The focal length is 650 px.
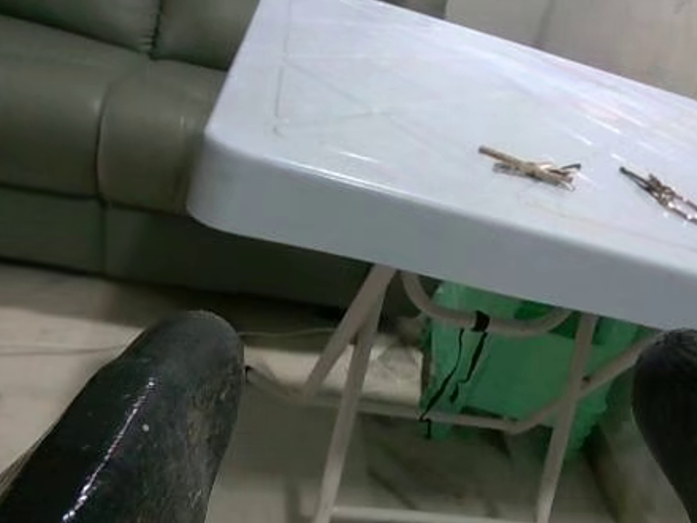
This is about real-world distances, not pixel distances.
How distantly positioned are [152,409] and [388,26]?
2.561 feet

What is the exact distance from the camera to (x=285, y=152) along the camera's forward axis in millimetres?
341

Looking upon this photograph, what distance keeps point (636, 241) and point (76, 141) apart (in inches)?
39.67

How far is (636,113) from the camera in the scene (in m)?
0.758

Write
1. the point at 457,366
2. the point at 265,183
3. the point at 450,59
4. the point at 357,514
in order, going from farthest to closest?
1. the point at 457,366
2. the point at 357,514
3. the point at 450,59
4. the point at 265,183

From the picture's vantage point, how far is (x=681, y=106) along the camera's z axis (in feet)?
3.079

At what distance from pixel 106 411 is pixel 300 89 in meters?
0.417

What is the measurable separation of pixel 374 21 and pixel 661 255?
1.777 feet

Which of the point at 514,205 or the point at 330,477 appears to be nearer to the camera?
the point at 514,205

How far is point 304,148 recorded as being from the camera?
0.358 m

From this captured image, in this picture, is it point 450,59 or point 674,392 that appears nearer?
point 674,392

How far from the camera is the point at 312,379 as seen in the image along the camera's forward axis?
3.200ft

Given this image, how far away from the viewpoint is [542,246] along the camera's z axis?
0.341 m

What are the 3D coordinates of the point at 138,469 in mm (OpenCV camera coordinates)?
(-21, 21, 65)

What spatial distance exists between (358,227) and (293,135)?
7.4 centimetres

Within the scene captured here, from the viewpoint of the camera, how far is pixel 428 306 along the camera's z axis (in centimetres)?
85.4

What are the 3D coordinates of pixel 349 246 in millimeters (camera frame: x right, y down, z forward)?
(1, -8, 343)

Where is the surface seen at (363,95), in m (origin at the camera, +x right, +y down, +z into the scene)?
(0.012, -0.124, 0.493)

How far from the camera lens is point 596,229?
37.2 cm

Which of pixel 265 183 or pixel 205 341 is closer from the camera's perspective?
pixel 205 341

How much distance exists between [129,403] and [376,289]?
0.681 m

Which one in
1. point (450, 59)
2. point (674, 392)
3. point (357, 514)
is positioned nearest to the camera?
point (674, 392)

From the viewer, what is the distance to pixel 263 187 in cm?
32.6
